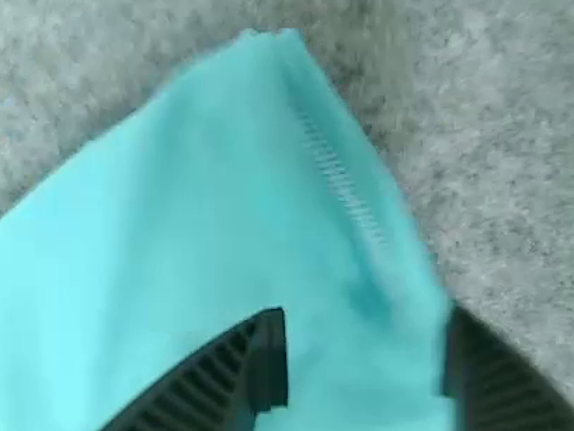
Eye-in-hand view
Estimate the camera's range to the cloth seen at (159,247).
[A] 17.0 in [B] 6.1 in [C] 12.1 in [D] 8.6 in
D
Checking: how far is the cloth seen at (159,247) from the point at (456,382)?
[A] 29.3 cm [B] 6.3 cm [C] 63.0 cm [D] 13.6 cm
D
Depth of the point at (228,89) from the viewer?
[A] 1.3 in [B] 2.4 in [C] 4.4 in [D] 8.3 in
D
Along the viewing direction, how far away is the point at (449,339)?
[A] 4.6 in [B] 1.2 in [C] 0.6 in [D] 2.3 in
A
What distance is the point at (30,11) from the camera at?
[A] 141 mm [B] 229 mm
B
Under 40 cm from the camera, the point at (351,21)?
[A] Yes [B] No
A
